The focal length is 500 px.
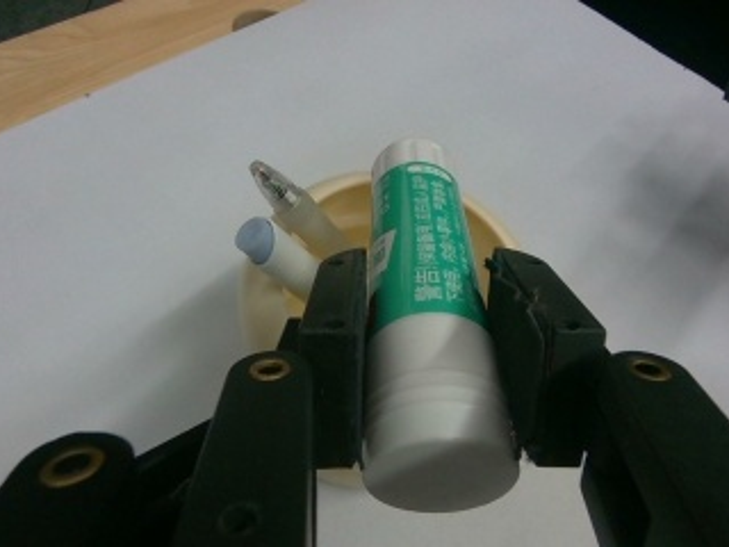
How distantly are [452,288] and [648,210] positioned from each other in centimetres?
29.7

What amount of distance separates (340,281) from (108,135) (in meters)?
0.261

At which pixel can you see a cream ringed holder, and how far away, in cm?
(276, 311), 14.7 cm

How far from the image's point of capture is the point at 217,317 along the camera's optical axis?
0.246m

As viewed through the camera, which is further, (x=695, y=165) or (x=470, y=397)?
(x=695, y=165)

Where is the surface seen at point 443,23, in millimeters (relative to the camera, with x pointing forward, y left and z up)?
(403, -65, 205)

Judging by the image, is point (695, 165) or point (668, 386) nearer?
point (668, 386)

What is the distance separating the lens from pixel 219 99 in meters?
0.322

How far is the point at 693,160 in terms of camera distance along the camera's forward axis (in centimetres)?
36.5

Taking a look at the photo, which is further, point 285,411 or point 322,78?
point 322,78

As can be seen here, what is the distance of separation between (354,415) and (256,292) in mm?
80

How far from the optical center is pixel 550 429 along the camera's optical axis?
0.256 ft

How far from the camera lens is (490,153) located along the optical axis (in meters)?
0.335

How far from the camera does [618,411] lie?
0.064 meters

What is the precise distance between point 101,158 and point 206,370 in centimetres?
14.3

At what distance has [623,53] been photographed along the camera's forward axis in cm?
42.5

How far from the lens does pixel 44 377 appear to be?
0.220 meters

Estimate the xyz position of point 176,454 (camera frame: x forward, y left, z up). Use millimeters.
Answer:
(69, 26, -25)
